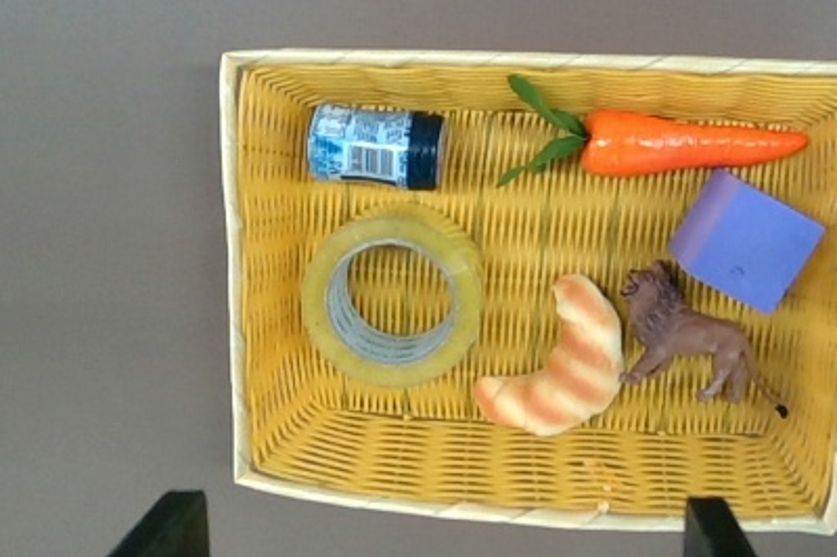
Suppose the picture is spun 180°: on which side of the carrot at (x=620, y=143) does the tape at (x=365, y=352) land, left or right?
[a] left
[b] right
[b]
If a robot asked for the leftmost of the tape at (x=365, y=352) and the carrot at (x=620, y=143) picked the tape at (x=365, y=352), did it make a mistake?
[a] no
[b] yes
[a]
A tally swapped the sizes of the two items. Which item, the yellow basket at (x=319, y=436) or the tape at (x=365, y=352), did it record as the small one?
[a] the tape
[b] the yellow basket
[b]
Pushing the croissant at (x=547, y=400) leftward: does that bring it nearer the image centre?
[a] yes
[b] no
[a]
